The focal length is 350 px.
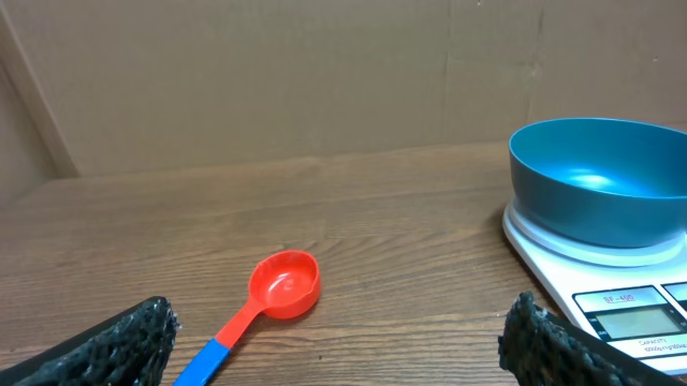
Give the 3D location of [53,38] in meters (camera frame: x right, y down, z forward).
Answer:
(-0.422, -0.226, 0.498)

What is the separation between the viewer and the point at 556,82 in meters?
0.566

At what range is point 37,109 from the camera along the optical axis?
1.793ft

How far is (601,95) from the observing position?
580 mm

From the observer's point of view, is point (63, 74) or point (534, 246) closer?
point (534, 246)

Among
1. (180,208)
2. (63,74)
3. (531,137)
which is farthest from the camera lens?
(63,74)

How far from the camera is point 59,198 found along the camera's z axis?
21.39 inches

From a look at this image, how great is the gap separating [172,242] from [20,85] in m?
0.381

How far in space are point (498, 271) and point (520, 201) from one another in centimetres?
7.3

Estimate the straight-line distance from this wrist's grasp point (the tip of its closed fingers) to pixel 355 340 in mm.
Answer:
204

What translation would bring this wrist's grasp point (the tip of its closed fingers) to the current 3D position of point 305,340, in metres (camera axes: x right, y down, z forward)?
(-0.032, 0.086, 0.188)

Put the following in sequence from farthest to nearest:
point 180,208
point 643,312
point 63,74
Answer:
point 63,74 > point 180,208 > point 643,312

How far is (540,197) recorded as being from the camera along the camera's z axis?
30.0 cm

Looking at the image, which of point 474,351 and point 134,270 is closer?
point 474,351

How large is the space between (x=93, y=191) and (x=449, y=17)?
618 mm

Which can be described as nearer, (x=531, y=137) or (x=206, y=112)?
(x=531, y=137)

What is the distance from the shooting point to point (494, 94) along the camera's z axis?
0.571m

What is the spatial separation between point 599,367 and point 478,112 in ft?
1.889

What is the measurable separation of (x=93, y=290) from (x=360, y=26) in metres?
0.472

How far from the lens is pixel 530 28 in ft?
1.725

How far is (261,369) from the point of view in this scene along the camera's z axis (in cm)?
26.4

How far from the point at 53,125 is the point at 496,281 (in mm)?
687

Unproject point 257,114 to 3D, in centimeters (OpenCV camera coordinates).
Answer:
(-14.3, -13.0, 56.6)

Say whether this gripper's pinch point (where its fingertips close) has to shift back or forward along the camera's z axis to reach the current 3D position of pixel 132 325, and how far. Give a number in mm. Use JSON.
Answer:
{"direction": "back", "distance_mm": 18}

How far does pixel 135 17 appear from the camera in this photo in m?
0.491

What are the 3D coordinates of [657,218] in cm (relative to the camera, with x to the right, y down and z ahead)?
(23.0, 1.8, 25.4)

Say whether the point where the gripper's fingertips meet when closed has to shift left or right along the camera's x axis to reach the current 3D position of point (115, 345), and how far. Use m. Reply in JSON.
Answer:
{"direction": "left", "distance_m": 0.047}
